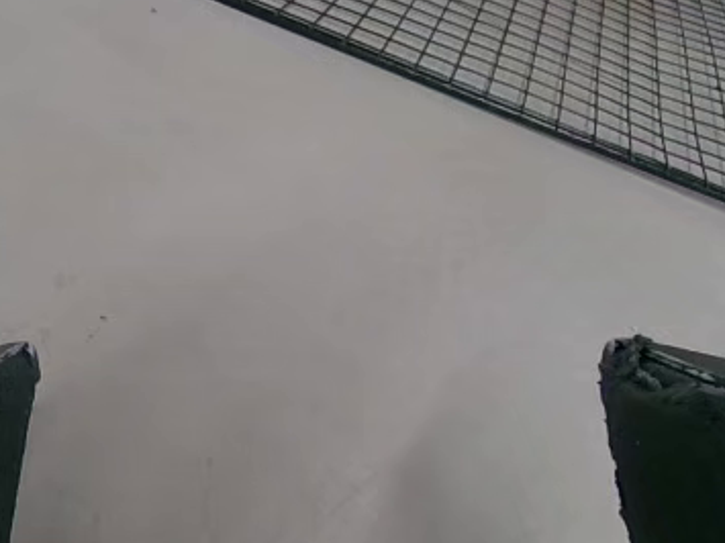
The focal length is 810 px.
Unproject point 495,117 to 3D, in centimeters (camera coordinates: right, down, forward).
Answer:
(4.3, -5.1, 27.9)

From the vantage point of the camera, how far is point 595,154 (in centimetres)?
28.5

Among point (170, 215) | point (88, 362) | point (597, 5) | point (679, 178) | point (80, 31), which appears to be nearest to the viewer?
point (88, 362)

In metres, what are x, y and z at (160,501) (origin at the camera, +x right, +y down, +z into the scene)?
(-0.032, 0.036, 0.124)

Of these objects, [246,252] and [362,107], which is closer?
[246,252]

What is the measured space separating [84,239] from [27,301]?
2.2cm

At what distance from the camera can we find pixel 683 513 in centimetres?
8.5

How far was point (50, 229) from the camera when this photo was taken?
0.157m

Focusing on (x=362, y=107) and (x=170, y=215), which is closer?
(x=170, y=215)

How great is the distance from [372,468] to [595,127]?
0.631 feet

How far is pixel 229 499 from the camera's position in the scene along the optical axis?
13.0 cm

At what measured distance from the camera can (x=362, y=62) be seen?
273 millimetres

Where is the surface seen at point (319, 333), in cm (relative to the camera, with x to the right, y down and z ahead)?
(-0.9, 1.3, 16.6)

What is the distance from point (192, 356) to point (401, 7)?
0.690 ft

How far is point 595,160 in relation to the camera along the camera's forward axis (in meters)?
0.281

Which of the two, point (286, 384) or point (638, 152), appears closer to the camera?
point (286, 384)

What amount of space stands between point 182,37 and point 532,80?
13.2cm

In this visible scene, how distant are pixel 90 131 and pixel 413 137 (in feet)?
0.328

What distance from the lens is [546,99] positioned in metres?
0.302

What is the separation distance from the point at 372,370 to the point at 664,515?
8.0 centimetres

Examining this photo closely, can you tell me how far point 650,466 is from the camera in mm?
92

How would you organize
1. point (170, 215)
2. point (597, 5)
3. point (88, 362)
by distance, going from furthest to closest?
point (597, 5) > point (170, 215) > point (88, 362)

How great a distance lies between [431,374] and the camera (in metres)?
0.169
